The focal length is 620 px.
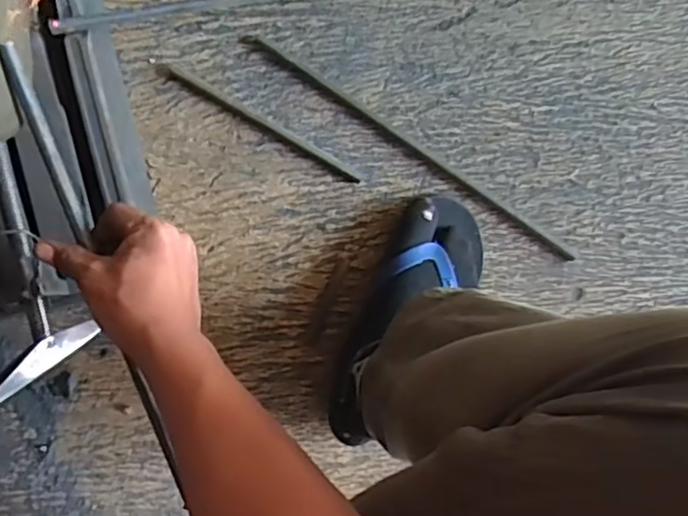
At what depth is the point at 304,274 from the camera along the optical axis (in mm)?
641

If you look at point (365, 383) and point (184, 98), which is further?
point (184, 98)

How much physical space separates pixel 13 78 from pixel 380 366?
33.3 cm

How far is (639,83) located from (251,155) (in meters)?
0.43

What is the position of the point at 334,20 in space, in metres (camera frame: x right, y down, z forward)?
(-0.010, -0.249, 0.654)

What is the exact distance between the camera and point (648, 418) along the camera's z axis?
0.21 meters

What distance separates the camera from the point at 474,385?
1.042ft

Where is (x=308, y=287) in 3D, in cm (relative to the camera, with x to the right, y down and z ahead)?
(-3.7, 3.1, 64.2)

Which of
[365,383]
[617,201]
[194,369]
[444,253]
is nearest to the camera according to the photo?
[194,369]

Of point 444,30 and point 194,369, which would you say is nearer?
point 194,369

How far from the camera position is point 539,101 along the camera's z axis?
67.3 centimetres

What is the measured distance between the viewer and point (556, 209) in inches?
26.29

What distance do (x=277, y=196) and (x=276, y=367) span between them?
0.17m

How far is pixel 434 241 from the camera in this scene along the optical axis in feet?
2.01

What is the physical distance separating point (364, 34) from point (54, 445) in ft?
1.70

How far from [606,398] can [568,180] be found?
480mm

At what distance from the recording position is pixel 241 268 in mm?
632

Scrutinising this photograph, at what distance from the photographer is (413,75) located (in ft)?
2.17

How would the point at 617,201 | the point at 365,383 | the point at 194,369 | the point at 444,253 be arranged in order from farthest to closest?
1. the point at 617,201
2. the point at 444,253
3. the point at 365,383
4. the point at 194,369

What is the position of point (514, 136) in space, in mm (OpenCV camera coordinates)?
(183, -130, 670)

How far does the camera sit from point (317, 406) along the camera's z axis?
637 millimetres

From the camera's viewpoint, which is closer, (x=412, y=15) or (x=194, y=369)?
(x=194, y=369)

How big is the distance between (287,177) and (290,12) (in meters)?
0.17
